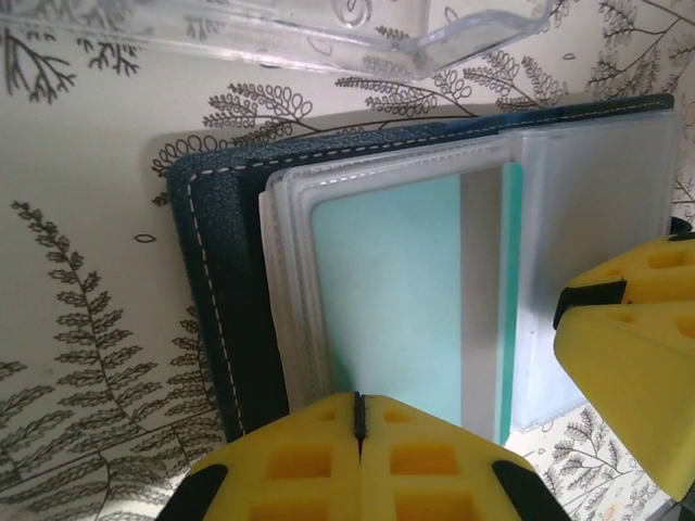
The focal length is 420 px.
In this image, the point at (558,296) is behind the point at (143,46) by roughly 2.4 inches.
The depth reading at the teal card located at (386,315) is 3.7 inches.
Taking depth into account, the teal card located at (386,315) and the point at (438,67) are 2.2 inches apart.
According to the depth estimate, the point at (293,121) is 3.2 inches from the camera.
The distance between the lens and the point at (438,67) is 3.7 inches.
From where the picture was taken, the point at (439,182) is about 3.6 inches away.
